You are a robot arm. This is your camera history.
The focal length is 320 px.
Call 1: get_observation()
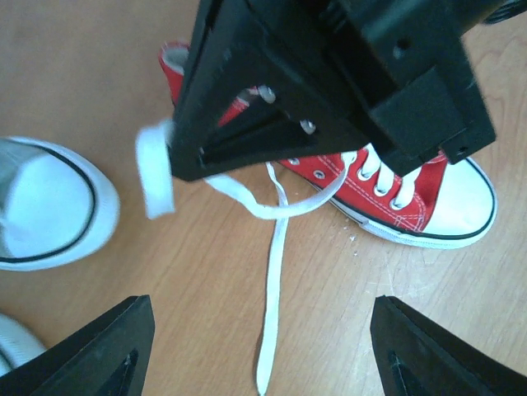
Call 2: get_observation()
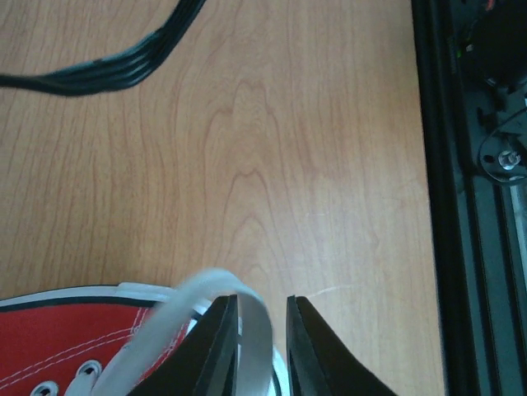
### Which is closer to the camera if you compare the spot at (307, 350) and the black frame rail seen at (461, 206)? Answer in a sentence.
Looking at the spot at (307, 350) and the black frame rail seen at (461, 206), what sits nearer the lens is the spot at (307, 350).

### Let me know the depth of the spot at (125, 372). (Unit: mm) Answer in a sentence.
The range from the camera to the spot at (125, 372) is 124 millimetres.

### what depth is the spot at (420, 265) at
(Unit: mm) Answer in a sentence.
From the viewpoint of this photo, the spot at (420, 265) is 224 millimetres away.

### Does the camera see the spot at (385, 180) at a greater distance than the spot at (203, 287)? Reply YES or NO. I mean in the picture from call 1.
NO.

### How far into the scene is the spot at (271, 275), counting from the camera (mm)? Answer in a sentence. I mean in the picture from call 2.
Looking through the camera, the spot at (271, 275) is about 192 millimetres away.

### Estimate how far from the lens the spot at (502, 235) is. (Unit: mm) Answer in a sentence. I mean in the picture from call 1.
Relative to the camera, the spot at (502, 235) sits at a depth of 264 millimetres.

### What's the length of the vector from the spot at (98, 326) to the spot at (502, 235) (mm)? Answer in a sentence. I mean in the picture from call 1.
As the crow flies, the spot at (98, 326) to the spot at (502, 235) is 305 millimetres.

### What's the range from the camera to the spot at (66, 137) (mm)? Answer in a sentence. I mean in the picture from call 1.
The spot at (66, 137) lies at roughly 247 millimetres from the camera.

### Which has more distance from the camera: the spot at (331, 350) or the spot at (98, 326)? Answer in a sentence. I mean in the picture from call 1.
Seen from the camera, of the spot at (98, 326) and the spot at (331, 350) the further one is the spot at (331, 350).

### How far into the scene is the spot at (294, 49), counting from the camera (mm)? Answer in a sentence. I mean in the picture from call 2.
Seen from the camera, the spot at (294, 49) lies at a depth of 227 millimetres.

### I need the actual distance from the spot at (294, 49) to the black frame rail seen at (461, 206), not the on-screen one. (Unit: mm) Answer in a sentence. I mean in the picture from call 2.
The straight-line distance between the spot at (294, 49) and the black frame rail seen at (461, 206) is 169 millimetres.

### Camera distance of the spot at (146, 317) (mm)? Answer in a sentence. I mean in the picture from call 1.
The scene depth at the spot at (146, 317) is 91 millimetres.

